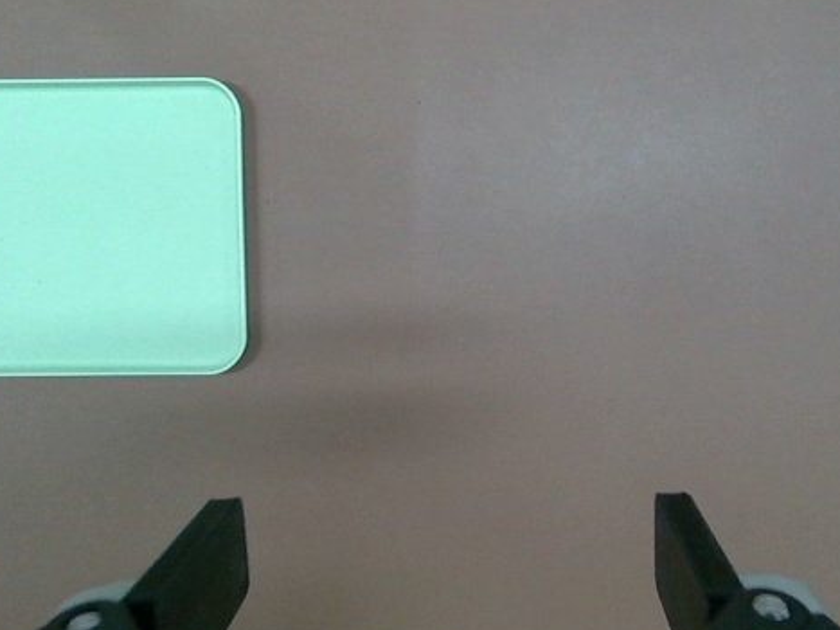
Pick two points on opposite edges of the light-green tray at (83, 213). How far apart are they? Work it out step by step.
Real size: about 26.7 cm
Edges: (81, 81), (81, 373)
Size in pixels = 373 - 81 = 292 px
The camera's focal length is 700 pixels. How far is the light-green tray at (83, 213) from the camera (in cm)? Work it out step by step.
Depth = focal length * real size / size in pixels = 700 * 26.7 / 292 = 64.0 cm
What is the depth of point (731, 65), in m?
0.625
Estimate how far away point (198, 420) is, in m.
0.643
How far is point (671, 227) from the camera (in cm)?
63.2
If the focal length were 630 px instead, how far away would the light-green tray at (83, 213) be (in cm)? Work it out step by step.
Depth = focal length * real size / size in pixels = 630 * 26.7 / 292 = 57.6 cm
